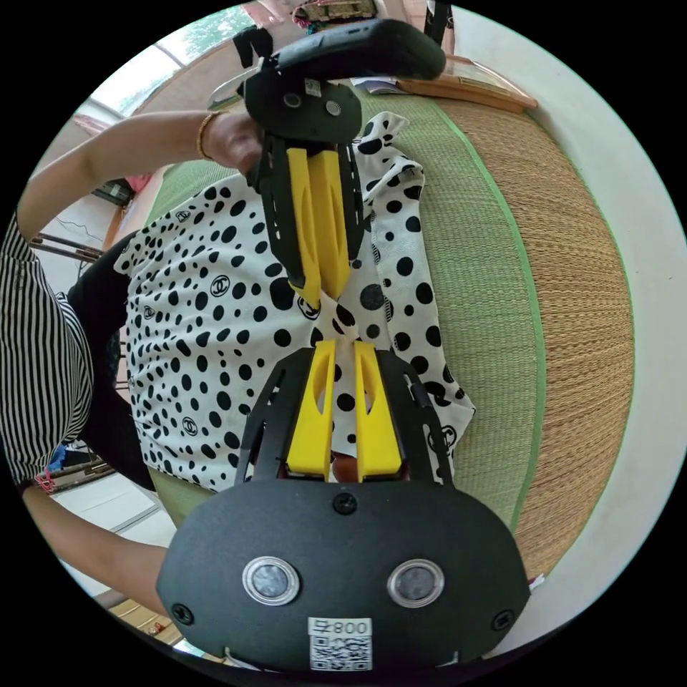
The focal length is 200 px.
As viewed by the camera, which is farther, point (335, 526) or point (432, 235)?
point (432, 235)

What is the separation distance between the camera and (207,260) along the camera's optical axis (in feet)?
0.803

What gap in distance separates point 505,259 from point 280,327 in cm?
27.5

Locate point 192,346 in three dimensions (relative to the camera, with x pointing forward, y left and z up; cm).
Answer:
(24.2, 22.3, 0.4)

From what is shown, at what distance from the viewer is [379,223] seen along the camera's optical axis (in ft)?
0.661

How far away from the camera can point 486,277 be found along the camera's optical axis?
7.12 inches

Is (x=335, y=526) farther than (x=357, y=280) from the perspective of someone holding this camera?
No

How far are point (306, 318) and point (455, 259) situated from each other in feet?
0.582

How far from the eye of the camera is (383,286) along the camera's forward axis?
0.202 metres

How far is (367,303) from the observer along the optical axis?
0.206 metres

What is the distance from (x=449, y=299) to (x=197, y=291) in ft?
1.137

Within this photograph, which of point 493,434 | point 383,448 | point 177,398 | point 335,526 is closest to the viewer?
point 335,526

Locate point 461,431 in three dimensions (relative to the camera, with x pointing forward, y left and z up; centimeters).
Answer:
(17.1, -11.5, -8.1)

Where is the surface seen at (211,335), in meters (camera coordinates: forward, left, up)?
(0.238, 0.184, 0.019)

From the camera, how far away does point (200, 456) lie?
24.7cm

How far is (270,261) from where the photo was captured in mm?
227

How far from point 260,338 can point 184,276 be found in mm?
204

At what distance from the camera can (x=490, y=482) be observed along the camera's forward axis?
17.6 cm

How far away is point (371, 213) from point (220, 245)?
0.225 metres

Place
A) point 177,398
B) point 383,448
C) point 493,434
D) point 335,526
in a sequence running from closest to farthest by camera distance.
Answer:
point 335,526 → point 383,448 → point 493,434 → point 177,398

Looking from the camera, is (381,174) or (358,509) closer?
(358,509)

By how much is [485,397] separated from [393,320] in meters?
0.131

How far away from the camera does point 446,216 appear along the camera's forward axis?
0.187 metres
